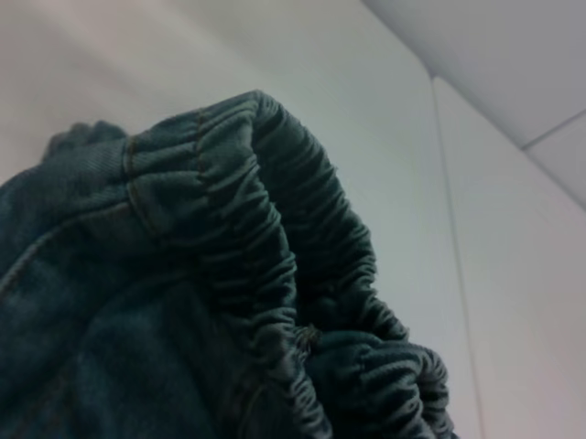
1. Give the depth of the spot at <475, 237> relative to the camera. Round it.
53 cm
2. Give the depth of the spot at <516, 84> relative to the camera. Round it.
69 cm
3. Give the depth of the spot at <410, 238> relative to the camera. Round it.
45 cm
